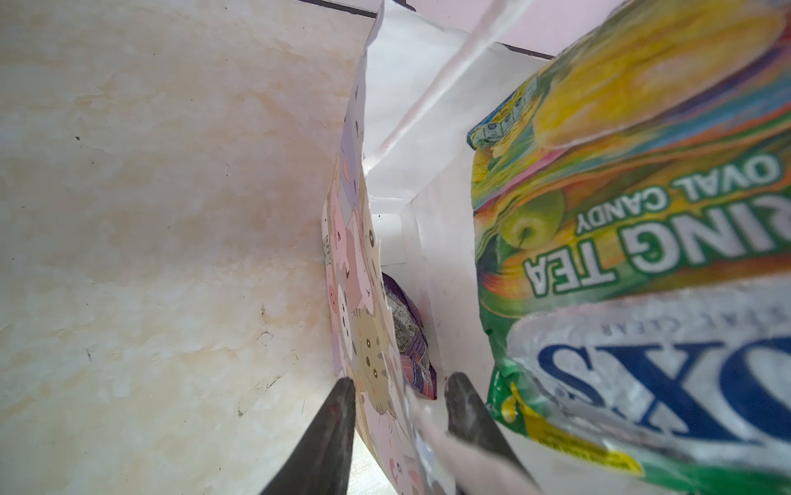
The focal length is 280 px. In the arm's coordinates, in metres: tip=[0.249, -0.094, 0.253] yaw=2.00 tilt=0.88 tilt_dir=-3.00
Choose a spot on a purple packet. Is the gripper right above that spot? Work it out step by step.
Purple packet: at (411, 338)
Where the gripper would land: (397, 395)
Error right in the picture ≈ 0.073 m
Error up in the picture ≈ 0.024 m
Picture right, in the arm's axes = (cos(yaw), sin(yaw)) = (cos(2.00), sin(2.00)) = (-0.416, 0.909)
Picture up, in the arm's axes = (-sin(yaw), cos(yaw)) = (-0.909, -0.416)
Move = error right · picture right + error up · picture up = 0.073 · (-0.416, 0.909) + 0.024 · (-0.909, -0.416) = (-0.052, 0.056) m
Goal = tip + move = (0.249, -0.094) + (-0.052, 0.056) = (0.197, -0.038) m
Distance to move = √((-0.052)² + 0.056²) = 0.076 m
Lined up (within 0.02 m)? 0.076 ≥ 0.02, so no
